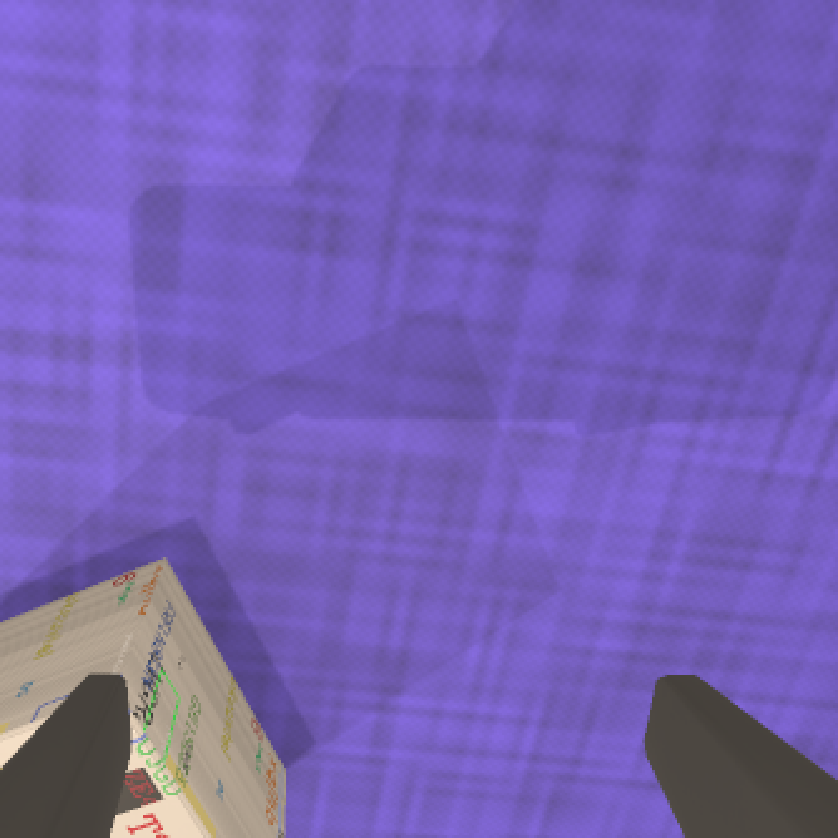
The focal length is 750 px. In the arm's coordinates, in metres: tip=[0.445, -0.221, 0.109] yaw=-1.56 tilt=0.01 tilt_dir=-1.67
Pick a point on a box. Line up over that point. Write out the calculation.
Box: at (181, 753)
Spot straight below the gripper: (354, 478)
Gap right in the picture ≈ -0.031 m
Gap up in the picture ≈ -0.037 m
Picture right, in the arm's axes = (cos(yaw), sin(yaw)) = (cos(-1.56), sin(-1.56)) = (0.011, -1.000)
Picture up, in the arm's axes = (-sin(yaw), cos(yaw)) = (1.000, 0.011)
Move = gap right · picture right + gap up · picture up = -0.031 · (0.011, -1.000) + (-0.037) · (1.000, 0.011) = (-0.037, 0.031) m
Target = tip + move = (0.445, -0.221) + (-0.037, 0.031) = (0.408, -0.190) m
Distance to move = √((-0.037)² + 0.031²) = 0.048 m
Already lined up (within 0.02 m)? 0.048 ≥ 0.02, so no
